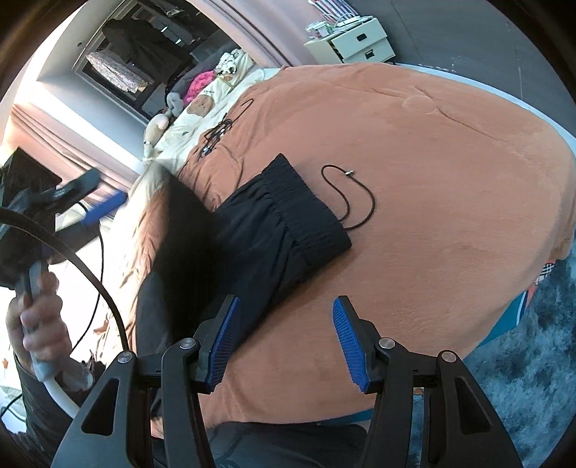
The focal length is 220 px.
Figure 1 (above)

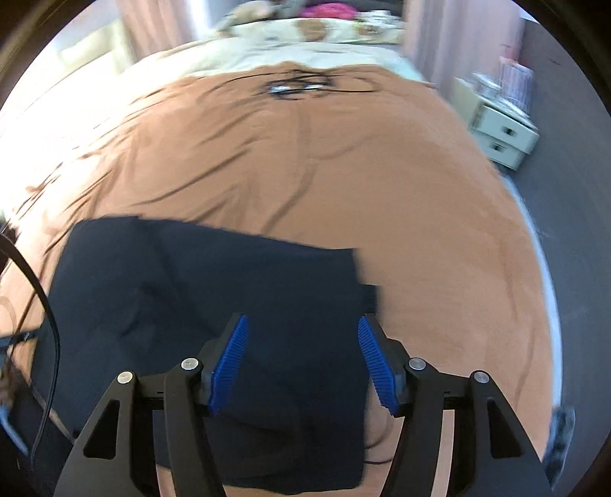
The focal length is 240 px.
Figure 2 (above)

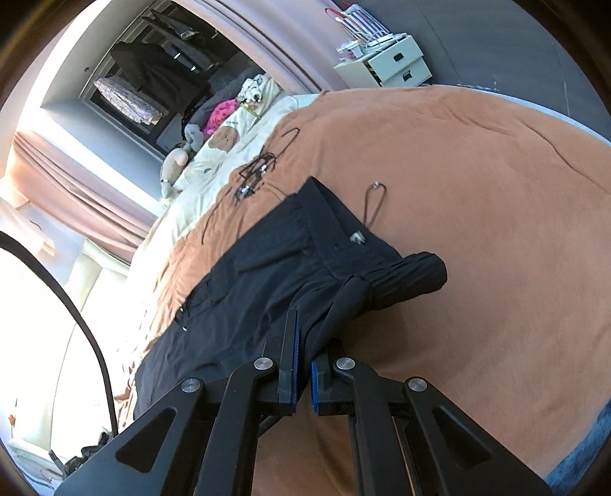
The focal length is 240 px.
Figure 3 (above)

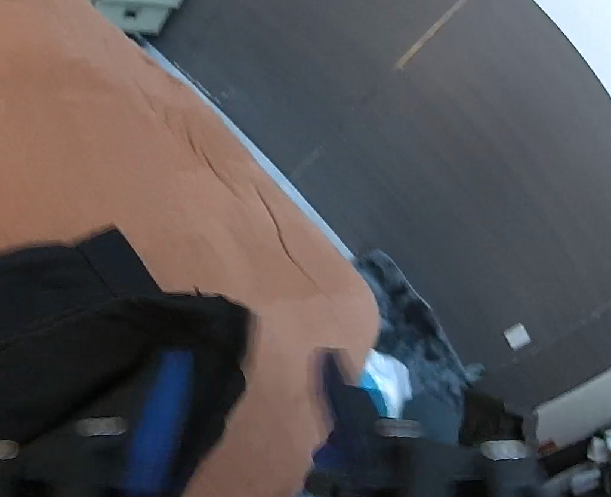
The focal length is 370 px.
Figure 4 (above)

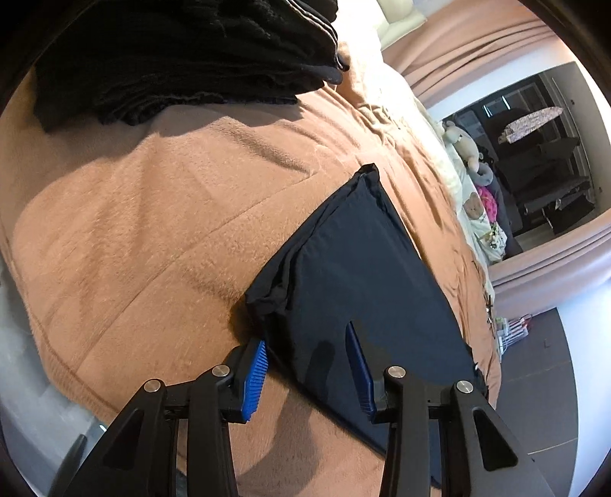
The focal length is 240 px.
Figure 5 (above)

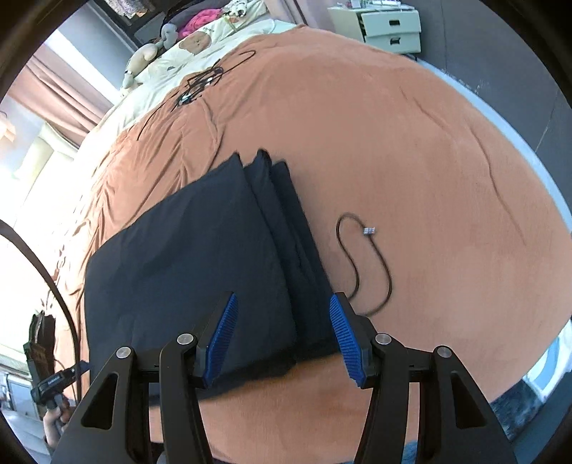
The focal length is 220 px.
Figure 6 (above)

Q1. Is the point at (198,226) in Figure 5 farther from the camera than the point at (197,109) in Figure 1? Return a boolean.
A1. False

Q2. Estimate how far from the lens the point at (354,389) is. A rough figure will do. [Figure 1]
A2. 173 millimetres

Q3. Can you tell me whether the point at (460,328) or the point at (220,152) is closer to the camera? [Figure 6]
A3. The point at (460,328)

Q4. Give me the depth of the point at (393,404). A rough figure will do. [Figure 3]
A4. 63 millimetres

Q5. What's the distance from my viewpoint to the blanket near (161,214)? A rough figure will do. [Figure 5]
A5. 93 millimetres

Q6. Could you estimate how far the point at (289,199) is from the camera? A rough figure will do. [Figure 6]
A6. 263 millimetres

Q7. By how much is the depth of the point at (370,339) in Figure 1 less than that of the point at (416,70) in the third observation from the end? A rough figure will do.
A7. 969 millimetres

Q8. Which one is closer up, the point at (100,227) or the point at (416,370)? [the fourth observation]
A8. The point at (100,227)

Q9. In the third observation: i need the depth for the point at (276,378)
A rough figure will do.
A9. 75 millimetres

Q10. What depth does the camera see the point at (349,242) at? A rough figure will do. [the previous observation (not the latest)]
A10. 192 millimetres

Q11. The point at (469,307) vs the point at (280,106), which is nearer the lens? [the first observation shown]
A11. The point at (469,307)

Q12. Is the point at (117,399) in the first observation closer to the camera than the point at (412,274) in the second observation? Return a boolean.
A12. True

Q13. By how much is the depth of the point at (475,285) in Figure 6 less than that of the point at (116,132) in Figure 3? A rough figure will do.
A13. 1006 millimetres

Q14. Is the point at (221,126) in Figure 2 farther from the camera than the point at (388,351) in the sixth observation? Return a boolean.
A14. True

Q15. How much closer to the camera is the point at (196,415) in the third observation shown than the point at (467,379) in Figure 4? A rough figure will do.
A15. 1287 millimetres

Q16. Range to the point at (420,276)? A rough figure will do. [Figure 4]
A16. 1332 millimetres

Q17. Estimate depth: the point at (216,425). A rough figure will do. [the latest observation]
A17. 218 millimetres

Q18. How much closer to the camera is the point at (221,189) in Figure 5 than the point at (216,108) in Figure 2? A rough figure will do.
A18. 350 millimetres

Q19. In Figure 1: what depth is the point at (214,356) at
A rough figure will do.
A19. 67 millimetres

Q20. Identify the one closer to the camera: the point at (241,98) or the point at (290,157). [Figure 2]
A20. The point at (290,157)

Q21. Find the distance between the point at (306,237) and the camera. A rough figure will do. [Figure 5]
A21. 158 millimetres

